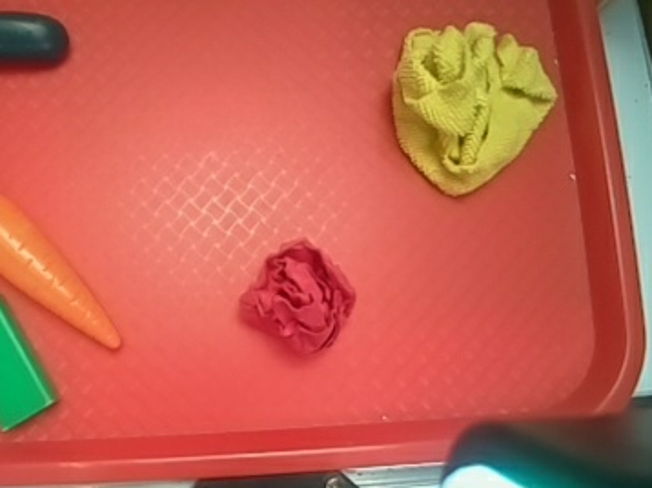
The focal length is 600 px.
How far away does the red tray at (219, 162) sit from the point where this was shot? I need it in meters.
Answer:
0.297 m.
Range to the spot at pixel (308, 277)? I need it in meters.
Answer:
0.263 m.
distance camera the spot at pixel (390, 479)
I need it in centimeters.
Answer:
28.4 cm.
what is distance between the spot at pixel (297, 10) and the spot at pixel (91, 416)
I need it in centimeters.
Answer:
22.8 cm.
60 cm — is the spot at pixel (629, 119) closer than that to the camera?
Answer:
Yes.
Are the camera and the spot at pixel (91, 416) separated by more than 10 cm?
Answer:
Yes.
